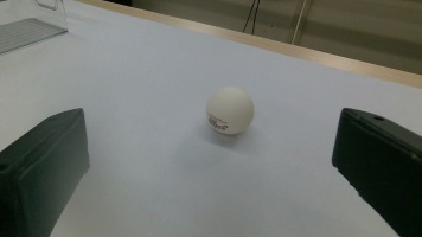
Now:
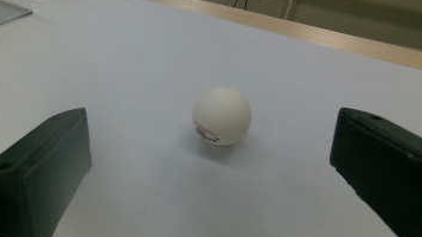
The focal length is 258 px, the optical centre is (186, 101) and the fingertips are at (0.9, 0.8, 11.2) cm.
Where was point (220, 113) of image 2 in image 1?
[229, 105]
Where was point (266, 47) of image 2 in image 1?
[269, 63]
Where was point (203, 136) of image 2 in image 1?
[214, 125]
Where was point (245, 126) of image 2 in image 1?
[250, 118]
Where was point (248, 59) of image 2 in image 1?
[254, 72]
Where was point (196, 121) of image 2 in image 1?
[209, 112]
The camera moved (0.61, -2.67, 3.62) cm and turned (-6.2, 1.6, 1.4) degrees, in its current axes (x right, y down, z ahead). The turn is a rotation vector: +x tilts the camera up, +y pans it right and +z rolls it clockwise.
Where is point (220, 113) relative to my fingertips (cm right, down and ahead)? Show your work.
Same point in image 1: (229, 105)
Lens distortion: small
Without the rotation = (229, 105) rotated by (6.2, -1.6, -1.4) degrees = (222, 76)
Parallax in y = 76 − 113 = -37 px
Pixels from centre = 76 − 101 = -25 px
Depth = (focal length × move down − pixels from centre × move ahead) ÷ parallax = (258 × (-2.67) − (-25) × 3.62) ÷ (-37) = (-688.86 − (-90.5)) ÷ (-37) = -598.36 ÷ (-37) = 16.2 cm
Right of the camera = (x − centre x) × depth ÷ focal length = (220 − 186) × 16.2 ÷ 258 = 2.1 cm
Down from the camera = (y − centre y) × depth ÷ focal length = (113 − 101) × 16.2 ÷ 258 = 0.8 cm
From the fingertips = (right, down, depth) − fingertips = (2.1, 0.8, 16.2) − (0.9, 0.8, 11.2) = (1.2, 0.0, 5.0) cm
Would closing now pinch that exact spot? no
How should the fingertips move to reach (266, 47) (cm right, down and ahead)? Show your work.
Same point in image 1: (269, 63)
Lens distortion: small
Without the rotation = (269, 63) rotated by (6.2, -1.6, -1.4) degrees = (262, 32)
Parallax in y = 32 − 47 = -15 px
Pixels from centre = 32 − 101 = -69 px
Depth = (focal length × move down − pixels from centre × move ahead) ÷ parallax = (258 × (-2.67) − (-69) × 3.62) ÷ (-15) = (-688.86 − (-249.78)) ÷ (-15) = -439.08 ÷ (-15) = 29.3 cm
Right of the camera = (x − centre x) × depth ÷ focal length = (266 − 186) × 29.3 ÷ 258 = 9.1 cm
Down from the camera = (y − centre y) × depth ÷ focal length = (47 − 101) × 29.3 ÷ 258 = -6.1 cm
From the fingertips = (right, down, depth) − fingertips = (9.1, -6.1, 29.3) − (0.9, 0.8, 11.2) = (8.2, -6.9, 18.1) cm
Would closing now pinch that exact spot? no
